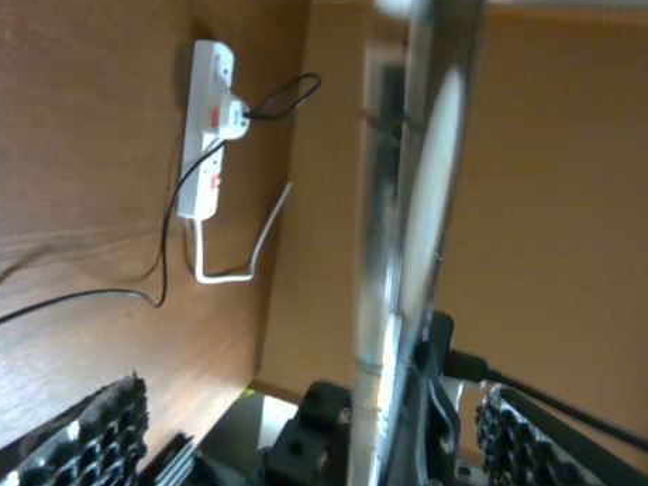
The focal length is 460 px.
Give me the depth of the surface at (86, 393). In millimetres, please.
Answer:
452 mm.
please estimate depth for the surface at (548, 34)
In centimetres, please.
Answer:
79.9 cm.
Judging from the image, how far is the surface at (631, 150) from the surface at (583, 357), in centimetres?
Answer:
37.3 cm.
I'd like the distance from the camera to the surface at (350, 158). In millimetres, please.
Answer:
920 mm.
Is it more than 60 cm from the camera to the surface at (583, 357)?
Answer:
Yes.
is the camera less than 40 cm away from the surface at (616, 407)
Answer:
No.
